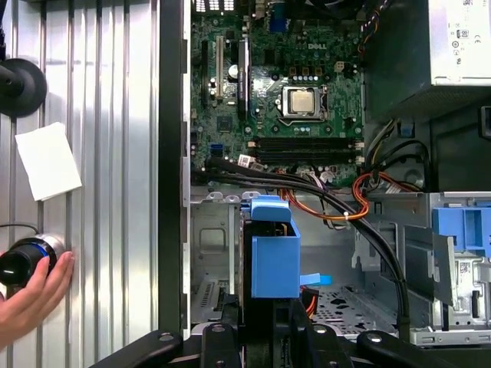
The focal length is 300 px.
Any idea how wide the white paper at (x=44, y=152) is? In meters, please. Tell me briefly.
In reality, the white paper at (x=44, y=152) is 0.068 meters wide.

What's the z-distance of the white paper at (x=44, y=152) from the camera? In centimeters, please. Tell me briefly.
The depth of the white paper at (x=44, y=152) is 42.4 centimeters.

